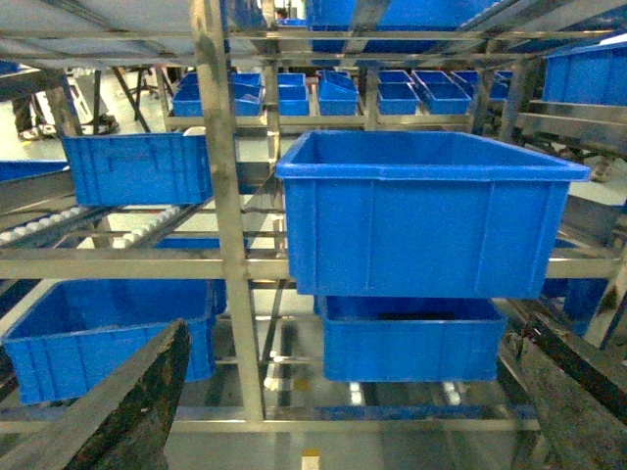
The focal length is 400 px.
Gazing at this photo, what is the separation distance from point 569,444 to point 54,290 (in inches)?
48.21

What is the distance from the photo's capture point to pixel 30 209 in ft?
3.49

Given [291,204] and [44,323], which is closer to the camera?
[291,204]

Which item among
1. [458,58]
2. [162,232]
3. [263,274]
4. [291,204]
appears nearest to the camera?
[291,204]

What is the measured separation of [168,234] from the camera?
34.55 inches

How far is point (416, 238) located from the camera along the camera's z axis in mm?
474

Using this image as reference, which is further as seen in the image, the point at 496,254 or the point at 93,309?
the point at 93,309

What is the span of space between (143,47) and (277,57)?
0.30 metres

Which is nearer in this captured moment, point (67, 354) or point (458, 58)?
point (67, 354)

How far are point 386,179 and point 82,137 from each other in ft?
2.61

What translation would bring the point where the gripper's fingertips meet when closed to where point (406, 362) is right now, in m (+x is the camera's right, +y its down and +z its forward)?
(0.183, 0.252, 0.827)

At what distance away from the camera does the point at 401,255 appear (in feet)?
1.58

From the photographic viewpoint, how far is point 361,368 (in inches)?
36.66

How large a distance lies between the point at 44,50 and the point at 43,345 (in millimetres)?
641

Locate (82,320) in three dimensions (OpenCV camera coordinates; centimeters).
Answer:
(-67.0, 21.1, 110.3)

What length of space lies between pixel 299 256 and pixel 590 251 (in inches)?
20.99

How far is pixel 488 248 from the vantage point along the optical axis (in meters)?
0.48

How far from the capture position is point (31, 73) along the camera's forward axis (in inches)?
42.48

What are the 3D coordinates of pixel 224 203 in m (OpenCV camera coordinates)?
(-0.149, -0.063, 0.600)

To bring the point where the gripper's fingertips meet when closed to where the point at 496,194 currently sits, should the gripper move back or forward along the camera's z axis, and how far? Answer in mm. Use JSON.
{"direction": "forward", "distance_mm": 350}

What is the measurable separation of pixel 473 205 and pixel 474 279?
0.10m

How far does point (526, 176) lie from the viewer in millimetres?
438

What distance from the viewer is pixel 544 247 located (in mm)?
476

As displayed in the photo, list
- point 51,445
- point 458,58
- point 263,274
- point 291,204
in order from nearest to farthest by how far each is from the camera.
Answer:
point 51,445 → point 291,204 → point 263,274 → point 458,58

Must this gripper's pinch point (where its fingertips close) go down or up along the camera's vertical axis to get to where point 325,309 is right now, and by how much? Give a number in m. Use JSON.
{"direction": "down", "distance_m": 0.127}

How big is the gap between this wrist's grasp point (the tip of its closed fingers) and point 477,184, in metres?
0.39

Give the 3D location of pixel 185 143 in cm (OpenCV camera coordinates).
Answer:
(-31.6, -23.4, 91.1)
